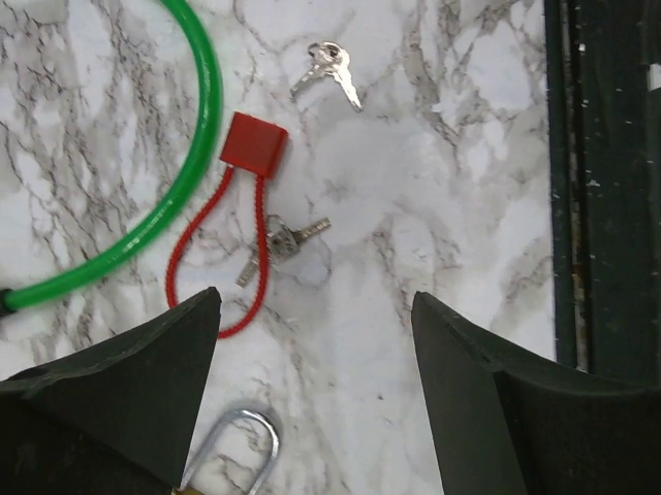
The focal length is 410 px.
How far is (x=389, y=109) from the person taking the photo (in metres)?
0.259

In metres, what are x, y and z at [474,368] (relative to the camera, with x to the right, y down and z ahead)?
(0.030, 0.025, 0.086)

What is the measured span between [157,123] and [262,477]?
23.7 cm

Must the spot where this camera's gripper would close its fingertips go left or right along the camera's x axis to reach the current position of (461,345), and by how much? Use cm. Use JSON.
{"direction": "right", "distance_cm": 3.6}

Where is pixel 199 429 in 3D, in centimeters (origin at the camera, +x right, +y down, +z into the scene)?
(-8.7, 11.5, 26.0)

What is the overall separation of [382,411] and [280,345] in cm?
8.0

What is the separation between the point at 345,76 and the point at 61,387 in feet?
0.786

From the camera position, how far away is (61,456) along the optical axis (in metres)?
0.064

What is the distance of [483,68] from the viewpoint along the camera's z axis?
0.260m

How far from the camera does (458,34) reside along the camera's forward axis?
0.849 feet

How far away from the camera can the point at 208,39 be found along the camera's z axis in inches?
9.76

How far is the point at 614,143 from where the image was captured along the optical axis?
10.45 inches

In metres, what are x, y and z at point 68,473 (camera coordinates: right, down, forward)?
(-0.045, 0.037, 0.067)

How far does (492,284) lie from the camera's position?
0.264 meters

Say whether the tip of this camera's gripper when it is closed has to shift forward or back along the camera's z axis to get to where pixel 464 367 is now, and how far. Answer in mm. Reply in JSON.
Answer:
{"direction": "back", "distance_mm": 57}

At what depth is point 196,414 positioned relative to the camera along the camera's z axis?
0.415ft

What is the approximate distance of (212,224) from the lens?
25.7cm

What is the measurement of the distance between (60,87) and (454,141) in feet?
0.827

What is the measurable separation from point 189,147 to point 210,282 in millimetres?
86

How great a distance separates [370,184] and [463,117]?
7.5 cm

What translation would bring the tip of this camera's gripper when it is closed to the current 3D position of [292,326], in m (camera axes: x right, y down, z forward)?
(-0.020, 0.029, 0.111)

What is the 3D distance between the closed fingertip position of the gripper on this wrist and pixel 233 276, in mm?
123
